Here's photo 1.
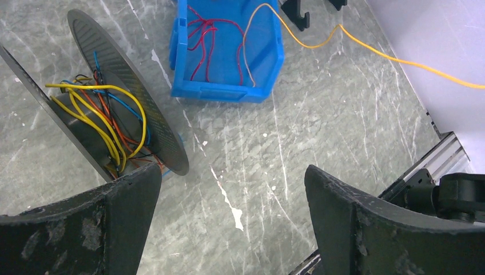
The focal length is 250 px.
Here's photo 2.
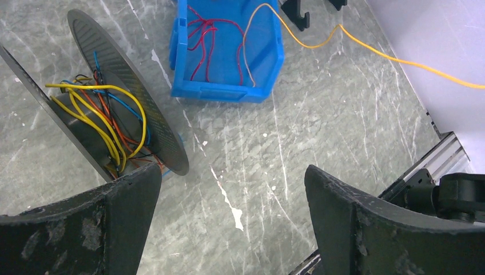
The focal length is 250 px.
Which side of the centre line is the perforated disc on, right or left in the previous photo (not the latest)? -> left
